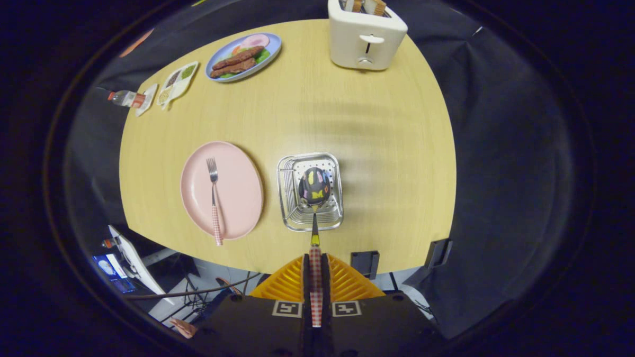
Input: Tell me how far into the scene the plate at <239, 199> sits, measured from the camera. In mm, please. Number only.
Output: 299
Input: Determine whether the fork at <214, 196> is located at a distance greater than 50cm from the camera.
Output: No.
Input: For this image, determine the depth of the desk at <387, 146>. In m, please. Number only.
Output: 0.288
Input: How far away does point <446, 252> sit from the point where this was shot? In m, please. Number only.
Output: 0.263
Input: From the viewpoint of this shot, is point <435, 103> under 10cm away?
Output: No.
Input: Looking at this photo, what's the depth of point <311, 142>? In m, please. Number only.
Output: 0.294
